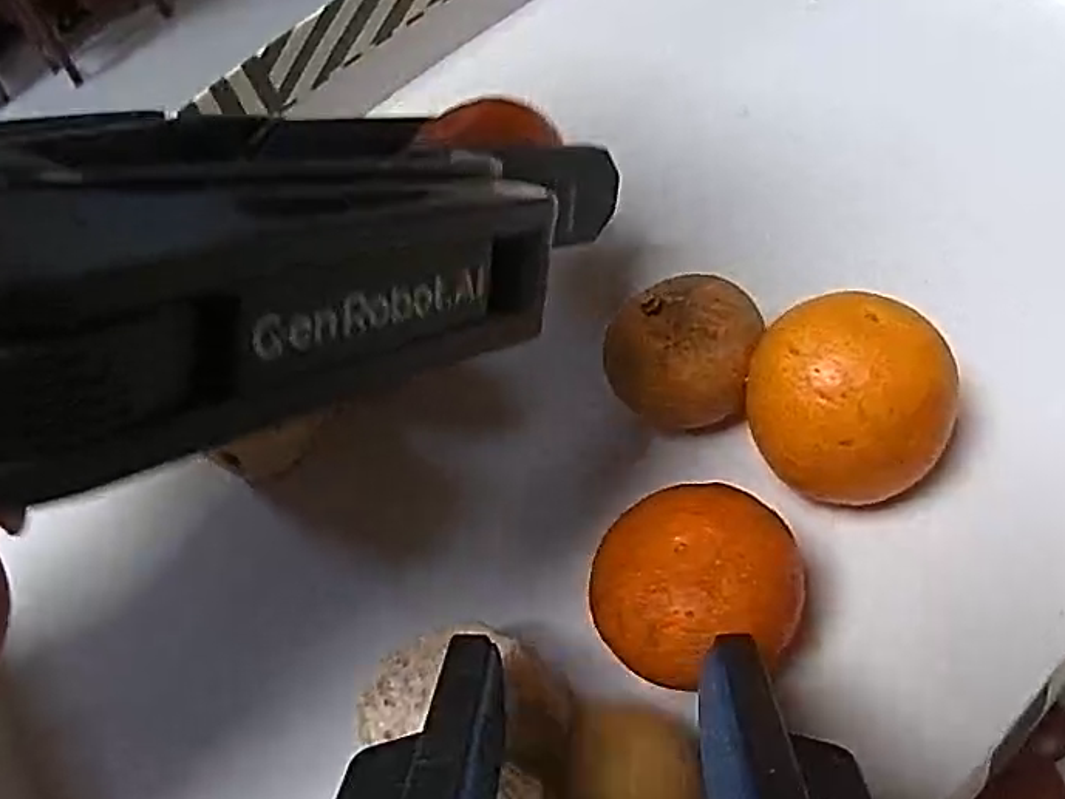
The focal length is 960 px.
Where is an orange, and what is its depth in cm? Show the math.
Location: (700, 560)
Opposite edges: (591, 609), (800, 559)
Span in the image = √((800 − 591)² + (609 − 559)²) = 215 px
Actual span ≈ 3.1 cm
Distance = focal length × actual span / span in the image = 960 × 3.1 / 215 = 13.8 cm
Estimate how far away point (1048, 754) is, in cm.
12.3
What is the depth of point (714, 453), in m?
0.166
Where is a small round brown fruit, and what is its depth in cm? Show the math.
Location: (674, 351)
Opposite edges: (660, 430), (698, 274)
Span in the image = √((698 − 660)² + (430 − 274)²) = 161 px
Actual span ≈ 2.7 cm
Distance = focal length × actual span / span in the image = 960 × 2.7 / 161 = 16.1 cm
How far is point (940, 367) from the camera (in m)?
0.139
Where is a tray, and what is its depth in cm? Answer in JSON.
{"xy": [983, 85], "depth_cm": 20.8}
